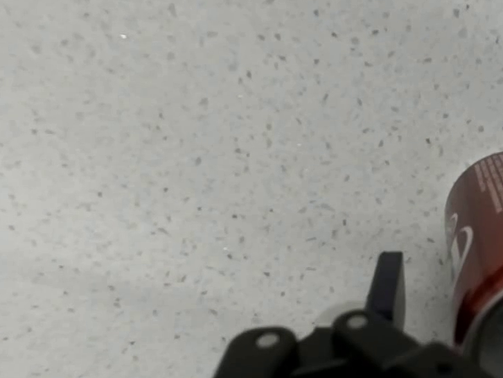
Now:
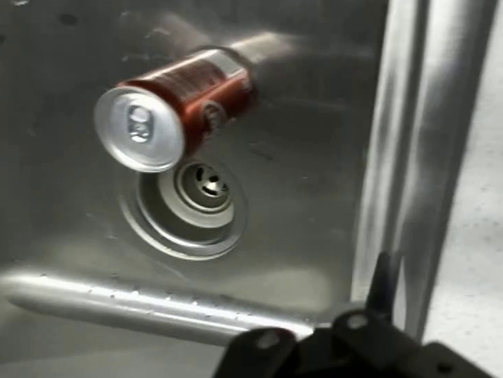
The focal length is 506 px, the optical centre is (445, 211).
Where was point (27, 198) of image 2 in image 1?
out of view
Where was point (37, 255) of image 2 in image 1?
out of view
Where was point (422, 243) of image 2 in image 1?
out of view
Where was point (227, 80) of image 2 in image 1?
out of view
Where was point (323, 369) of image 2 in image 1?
on the gripper
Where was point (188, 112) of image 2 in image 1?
out of view
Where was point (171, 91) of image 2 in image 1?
out of view
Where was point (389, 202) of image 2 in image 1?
out of view
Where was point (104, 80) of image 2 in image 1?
out of view
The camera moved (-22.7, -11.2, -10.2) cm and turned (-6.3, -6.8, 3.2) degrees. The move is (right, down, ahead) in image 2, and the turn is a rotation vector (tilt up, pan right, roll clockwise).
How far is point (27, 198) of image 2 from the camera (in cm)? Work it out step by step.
In image 1: out of view, so can't triangulate
Depth by eye ≈ 45.4 cm
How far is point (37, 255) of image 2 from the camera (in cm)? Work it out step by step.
In image 1: out of view, so can't triangulate
Depth by eye ≈ 47.6 cm
